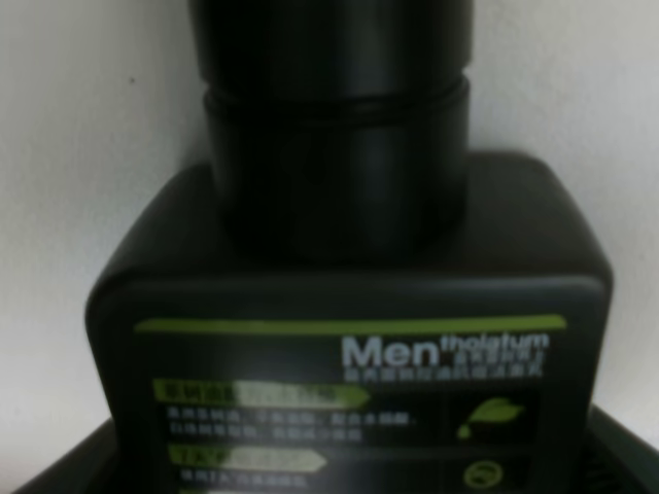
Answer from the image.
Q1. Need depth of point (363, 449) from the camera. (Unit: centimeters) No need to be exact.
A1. approx. 9 centimeters

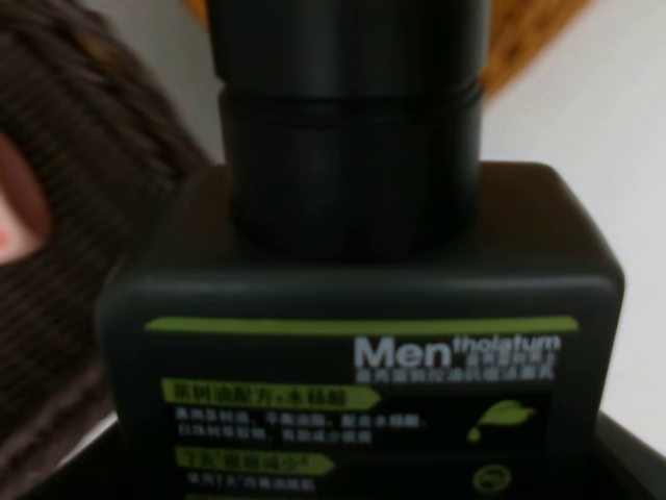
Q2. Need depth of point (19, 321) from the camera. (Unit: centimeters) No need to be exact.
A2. approx. 31 centimeters

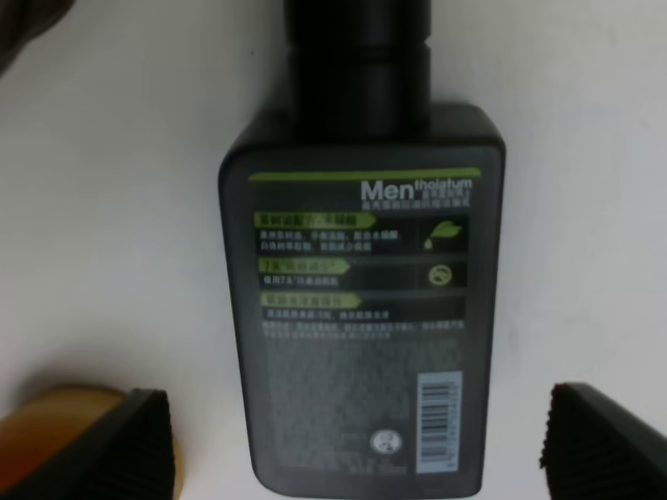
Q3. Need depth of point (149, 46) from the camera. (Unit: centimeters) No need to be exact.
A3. approx. 18 centimeters

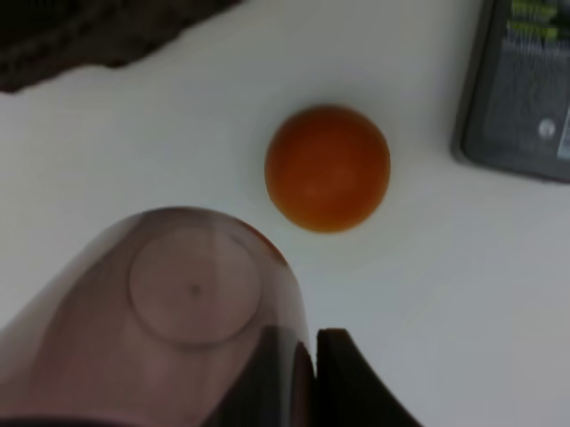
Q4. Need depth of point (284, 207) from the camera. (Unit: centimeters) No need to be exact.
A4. approx. 31 centimeters

